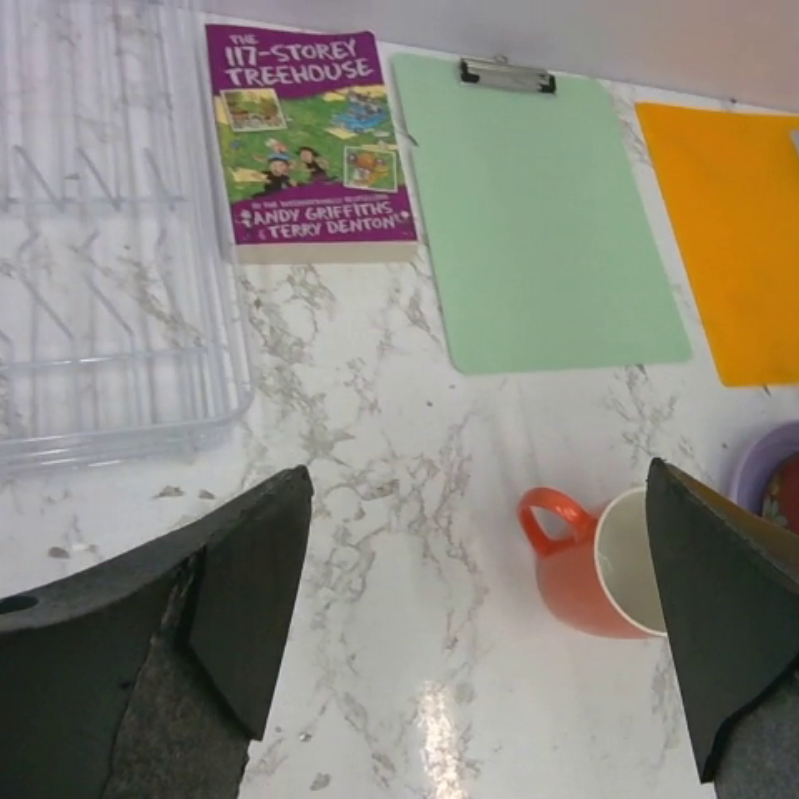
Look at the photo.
[request] Taking x to grow rightward, would the offset dx = x_object - x_centre for the orange mug be negative or positive?
[reply] Positive
[request] Would a rightward sideways sweep of the gripper, in the camera's view, be the direction that could clip the orange mug?
[reply] Yes
